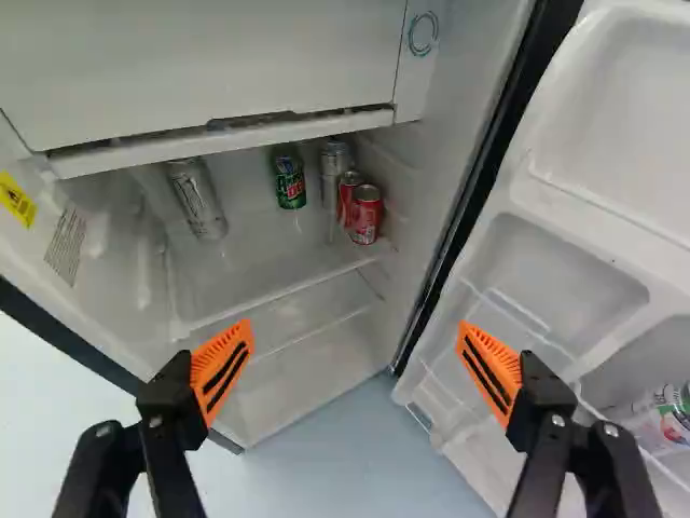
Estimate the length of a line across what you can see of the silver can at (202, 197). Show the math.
True size: about 5.7 cm
Endpoints: (182, 205), (215, 193)
Apparent size = sqrt((215 - 182)^2 + (205 - 193)^2) = 35 px
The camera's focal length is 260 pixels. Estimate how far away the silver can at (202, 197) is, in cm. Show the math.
Distance = focal length * true size / apparent size = 260 * 5.7 / 35 = 42.3 cm
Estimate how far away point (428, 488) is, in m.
0.563
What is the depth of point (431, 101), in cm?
31.8
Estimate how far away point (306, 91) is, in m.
0.248
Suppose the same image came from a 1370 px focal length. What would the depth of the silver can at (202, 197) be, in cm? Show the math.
Distance = focal length * true size / apparent size = 1370 * 5.7 / 35 = 223.1 cm
